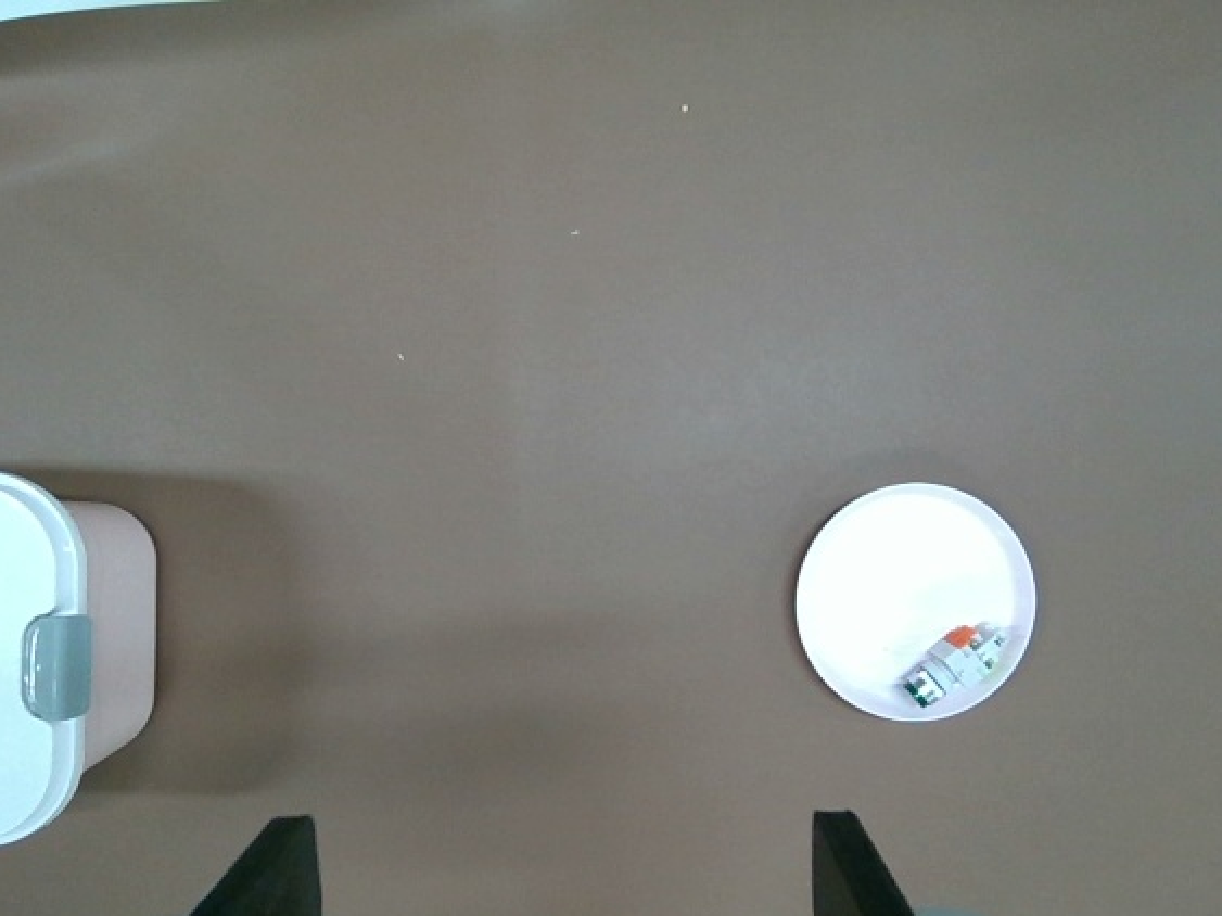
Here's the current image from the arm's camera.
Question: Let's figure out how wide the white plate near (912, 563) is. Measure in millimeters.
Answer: roughly 182 millimeters

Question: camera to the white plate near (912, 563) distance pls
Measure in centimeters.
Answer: I'd say 65.1 centimeters.

